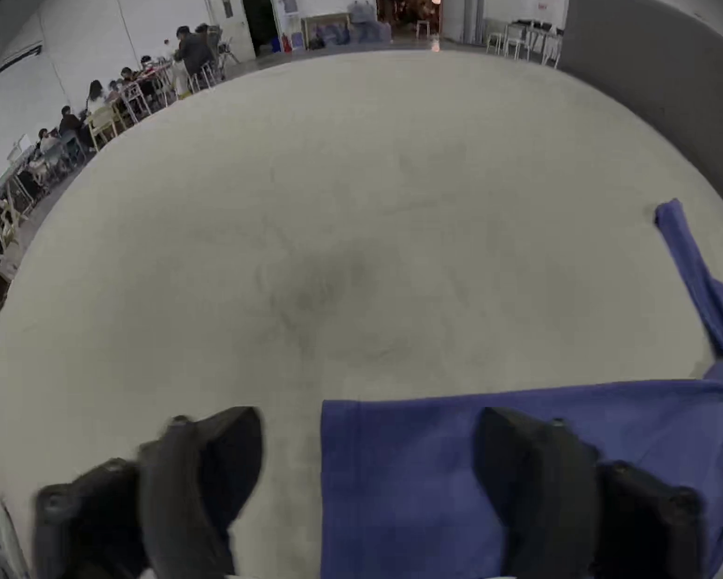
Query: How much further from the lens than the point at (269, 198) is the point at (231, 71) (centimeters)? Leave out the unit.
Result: 338.8
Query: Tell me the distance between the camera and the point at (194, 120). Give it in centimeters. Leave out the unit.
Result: 46.3
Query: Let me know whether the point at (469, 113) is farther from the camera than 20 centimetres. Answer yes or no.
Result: Yes
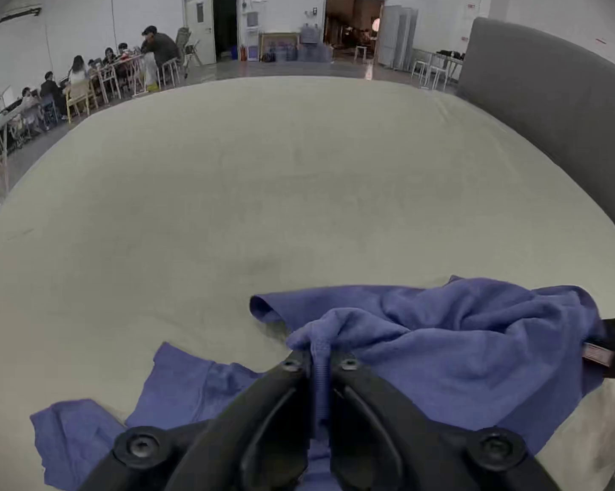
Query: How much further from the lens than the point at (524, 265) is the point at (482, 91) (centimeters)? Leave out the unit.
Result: 57.3
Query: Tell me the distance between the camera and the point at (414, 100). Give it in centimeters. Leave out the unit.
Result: 78.2
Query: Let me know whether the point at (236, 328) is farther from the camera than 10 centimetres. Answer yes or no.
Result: Yes
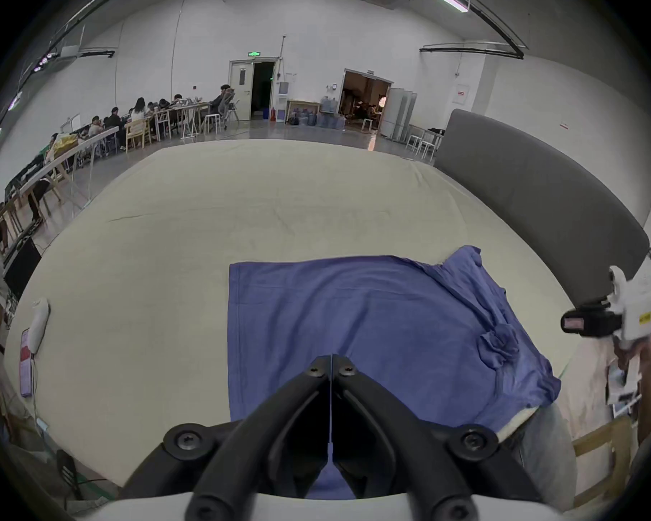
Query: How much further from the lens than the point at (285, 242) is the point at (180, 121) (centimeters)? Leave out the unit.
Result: 305.4
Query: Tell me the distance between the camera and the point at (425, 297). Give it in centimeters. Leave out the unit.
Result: 34.1
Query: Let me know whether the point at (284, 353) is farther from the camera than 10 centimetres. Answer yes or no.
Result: Yes
